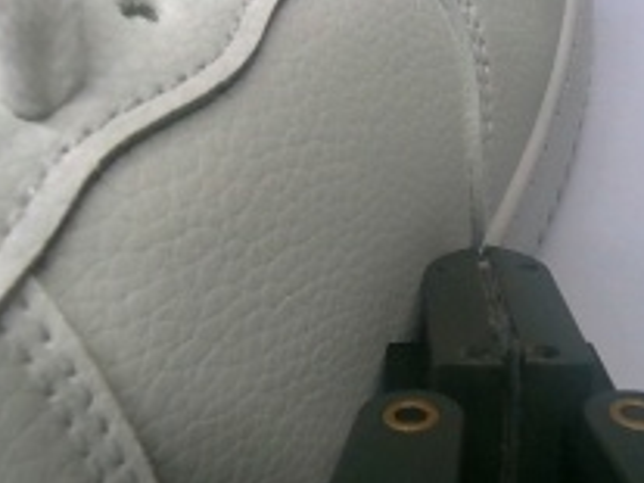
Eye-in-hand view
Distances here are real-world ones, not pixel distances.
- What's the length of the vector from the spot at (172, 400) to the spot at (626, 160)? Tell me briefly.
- Around 4.5 inches.
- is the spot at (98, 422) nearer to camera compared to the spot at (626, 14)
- Yes.
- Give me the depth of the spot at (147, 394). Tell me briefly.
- Maybe 2.7 inches.
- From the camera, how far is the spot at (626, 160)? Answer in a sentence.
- That's 5.6 inches.
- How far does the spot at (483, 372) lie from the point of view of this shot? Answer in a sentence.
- The camera is 2.9 inches from the spot at (483, 372).
